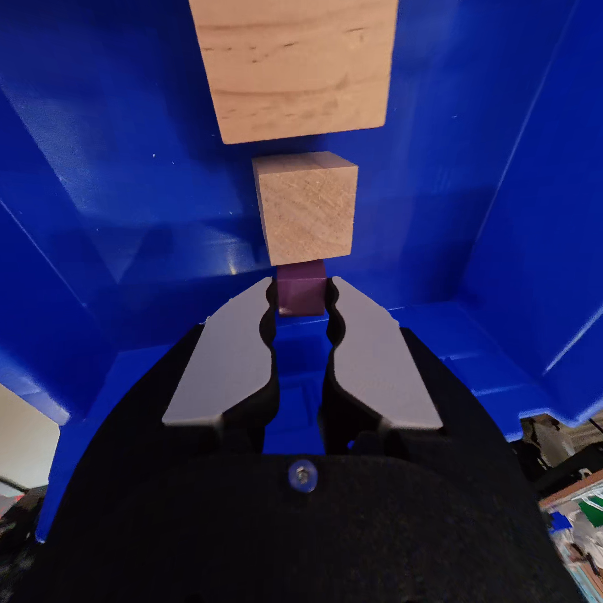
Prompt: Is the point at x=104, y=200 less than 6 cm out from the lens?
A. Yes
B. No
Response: B

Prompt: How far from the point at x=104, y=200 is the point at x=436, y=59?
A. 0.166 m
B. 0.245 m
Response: A

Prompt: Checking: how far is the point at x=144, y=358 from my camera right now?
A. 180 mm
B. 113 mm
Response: A

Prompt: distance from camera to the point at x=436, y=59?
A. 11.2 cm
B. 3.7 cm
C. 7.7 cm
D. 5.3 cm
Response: A

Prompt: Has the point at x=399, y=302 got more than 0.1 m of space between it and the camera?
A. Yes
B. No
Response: A

